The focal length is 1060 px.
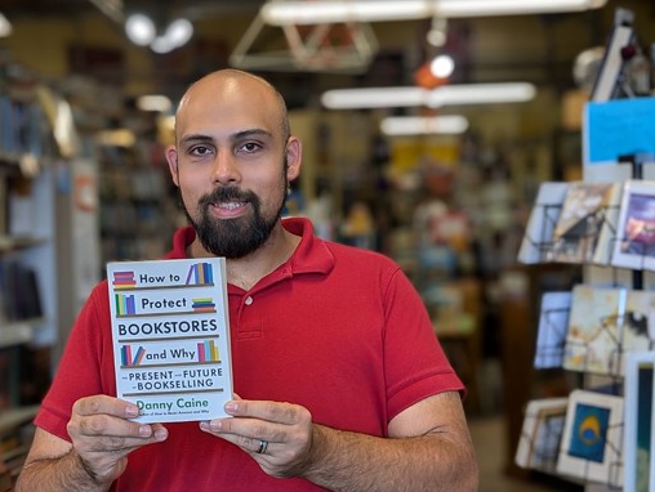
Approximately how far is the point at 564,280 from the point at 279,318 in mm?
5565

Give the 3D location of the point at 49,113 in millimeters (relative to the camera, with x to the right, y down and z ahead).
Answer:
(-1460, -696, 5499)

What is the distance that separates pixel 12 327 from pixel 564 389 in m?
4.40

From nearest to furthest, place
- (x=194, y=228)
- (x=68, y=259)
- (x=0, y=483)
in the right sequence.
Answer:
(x=194, y=228), (x=0, y=483), (x=68, y=259)

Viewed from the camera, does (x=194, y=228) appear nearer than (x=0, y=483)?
Yes

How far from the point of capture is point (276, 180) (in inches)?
79.8

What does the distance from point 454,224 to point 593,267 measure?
29.8 feet

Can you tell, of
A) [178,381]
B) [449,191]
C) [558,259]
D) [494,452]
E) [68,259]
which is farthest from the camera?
[449,191]

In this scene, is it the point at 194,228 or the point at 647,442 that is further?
the point at 647,442

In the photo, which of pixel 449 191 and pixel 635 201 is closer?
pixel 635 201

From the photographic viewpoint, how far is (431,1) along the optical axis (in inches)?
258

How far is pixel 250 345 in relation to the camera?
202 cm

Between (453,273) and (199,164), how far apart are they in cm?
1037

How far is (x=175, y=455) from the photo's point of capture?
2.00 metres

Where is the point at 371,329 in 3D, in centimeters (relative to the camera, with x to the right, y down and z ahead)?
(9, 16, 204)

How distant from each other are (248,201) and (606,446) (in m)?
1.61

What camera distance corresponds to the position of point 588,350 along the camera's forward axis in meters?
3.14

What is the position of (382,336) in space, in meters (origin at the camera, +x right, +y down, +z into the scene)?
(0.11, 0.18, 2.05)

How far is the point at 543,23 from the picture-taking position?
1399 centimetres

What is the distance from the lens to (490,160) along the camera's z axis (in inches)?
591

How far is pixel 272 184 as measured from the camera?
2.02 meters

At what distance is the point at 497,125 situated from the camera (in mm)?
16061

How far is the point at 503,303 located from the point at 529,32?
6932mm
